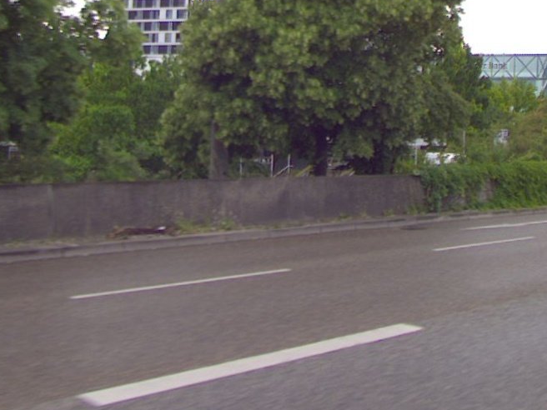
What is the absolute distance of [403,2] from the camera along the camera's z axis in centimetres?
1601

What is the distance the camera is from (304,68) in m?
16.1

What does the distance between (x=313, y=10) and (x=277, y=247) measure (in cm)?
595

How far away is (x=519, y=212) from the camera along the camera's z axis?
67.2 feet

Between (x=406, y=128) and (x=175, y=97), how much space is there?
577cm

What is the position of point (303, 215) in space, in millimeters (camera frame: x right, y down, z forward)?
(561, 182, 16062)

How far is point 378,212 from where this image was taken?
58.1 ft

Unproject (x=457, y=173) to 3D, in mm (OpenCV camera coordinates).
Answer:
(4238, -712, 19466)

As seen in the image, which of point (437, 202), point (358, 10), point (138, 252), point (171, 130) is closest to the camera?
point (138, 252)

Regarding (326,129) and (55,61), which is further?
(326,129)

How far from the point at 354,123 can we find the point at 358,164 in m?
3.75

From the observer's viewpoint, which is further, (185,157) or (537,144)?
(537,144)

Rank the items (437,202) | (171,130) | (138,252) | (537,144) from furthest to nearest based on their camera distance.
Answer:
(537,144)
(171,130)
(437,202)
(138,252)

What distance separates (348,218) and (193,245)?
4270 mm

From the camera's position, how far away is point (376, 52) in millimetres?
16808

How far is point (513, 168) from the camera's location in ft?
70.7

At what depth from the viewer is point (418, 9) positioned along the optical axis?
53.7ft

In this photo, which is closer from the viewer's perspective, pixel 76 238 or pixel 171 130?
pixel 76 238

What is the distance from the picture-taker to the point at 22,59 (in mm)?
12666

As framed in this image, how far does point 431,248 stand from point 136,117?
159ft

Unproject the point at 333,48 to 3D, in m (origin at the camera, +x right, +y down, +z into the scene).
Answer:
(1.19, -3.00, 16.40)

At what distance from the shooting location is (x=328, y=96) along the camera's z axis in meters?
16.2

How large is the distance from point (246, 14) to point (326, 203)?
3.92 meters
